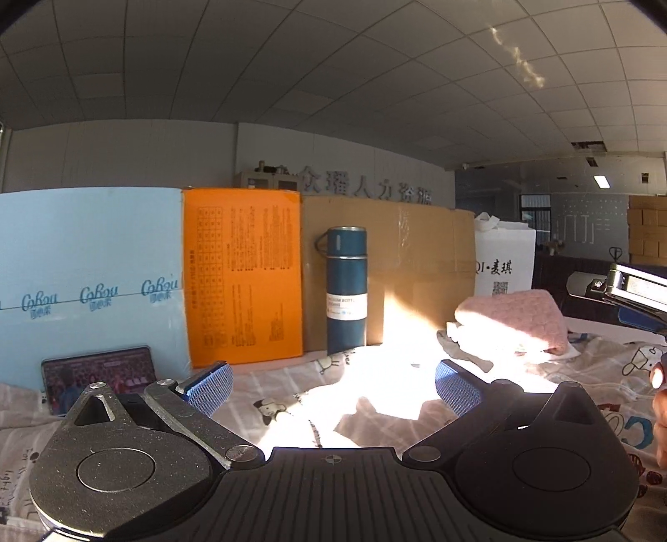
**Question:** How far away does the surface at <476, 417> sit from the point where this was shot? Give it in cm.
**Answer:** It's roughly 7.6 cm from the lens.

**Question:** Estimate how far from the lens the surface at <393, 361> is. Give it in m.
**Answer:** Approximately 0.433 m.

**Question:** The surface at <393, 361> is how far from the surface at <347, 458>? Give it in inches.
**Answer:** The distance is about 15.2 in.

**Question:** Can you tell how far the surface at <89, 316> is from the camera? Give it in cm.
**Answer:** It's roughly 29.6 cm from the lens.

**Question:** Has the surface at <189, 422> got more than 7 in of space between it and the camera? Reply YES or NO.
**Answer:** NO

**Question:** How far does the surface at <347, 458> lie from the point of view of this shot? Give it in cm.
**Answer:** Close to 6.1 cm.

